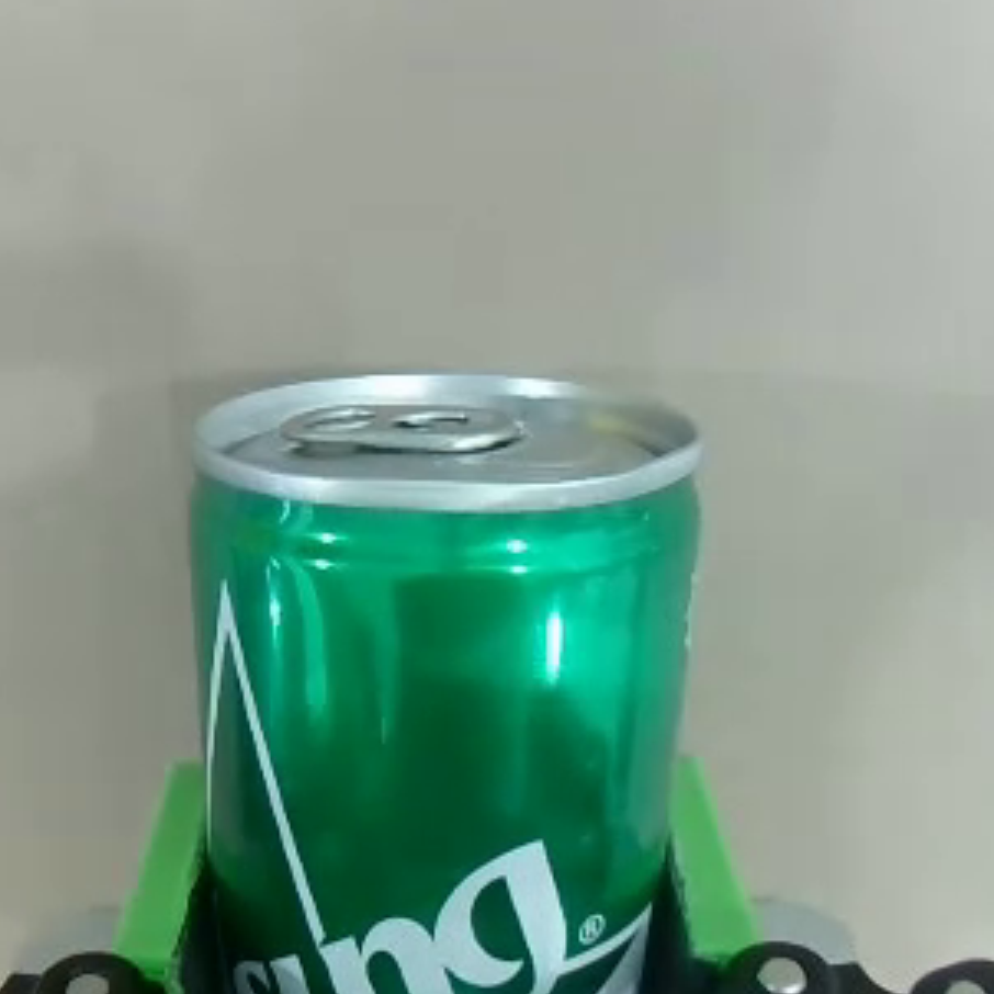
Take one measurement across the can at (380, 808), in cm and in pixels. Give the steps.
True size ~ 4.6 cm
Edge pixels: (209, 808), (666, 808)
Apparent size = 666 - 209 = 457 px
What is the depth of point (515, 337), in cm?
16.2
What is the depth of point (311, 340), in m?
0.165
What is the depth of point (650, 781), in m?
0.114
